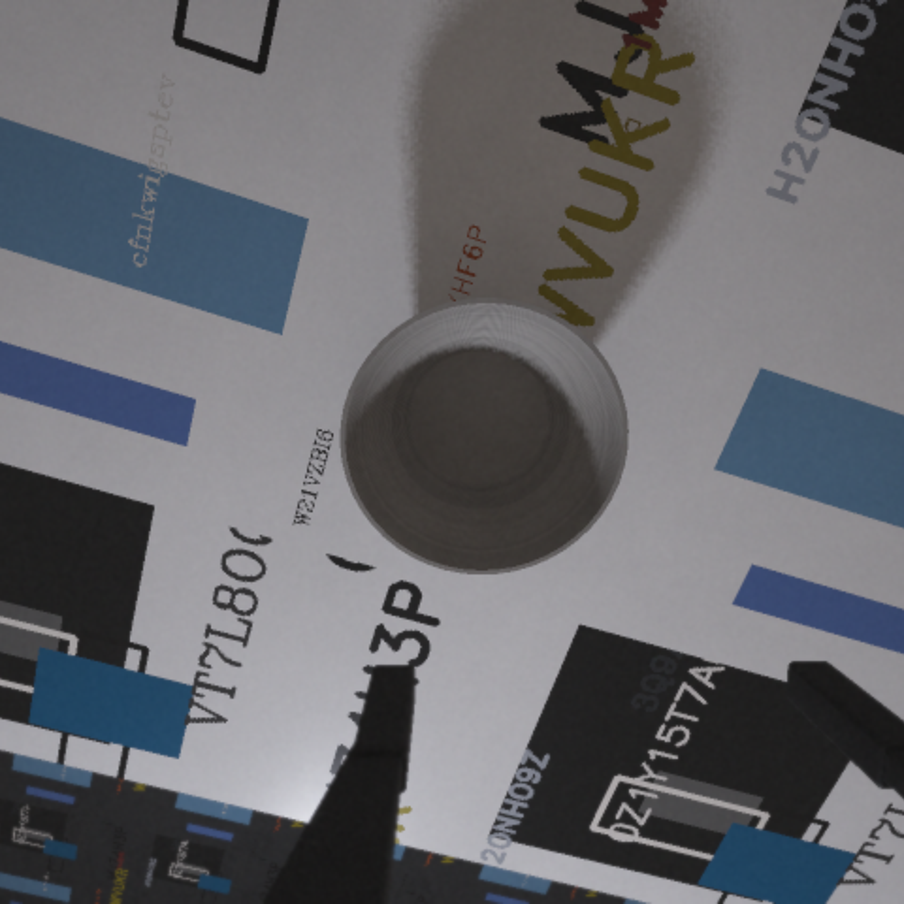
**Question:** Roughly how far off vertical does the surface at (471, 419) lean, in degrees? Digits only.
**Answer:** 90

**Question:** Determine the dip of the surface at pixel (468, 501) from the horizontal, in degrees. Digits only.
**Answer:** 59

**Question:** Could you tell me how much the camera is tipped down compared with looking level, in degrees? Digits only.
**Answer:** 73

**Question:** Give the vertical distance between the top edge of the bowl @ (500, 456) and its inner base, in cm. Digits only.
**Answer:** 3.5

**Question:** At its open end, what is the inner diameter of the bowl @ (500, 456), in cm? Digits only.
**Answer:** 9.1

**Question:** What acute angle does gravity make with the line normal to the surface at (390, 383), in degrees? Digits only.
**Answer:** 60

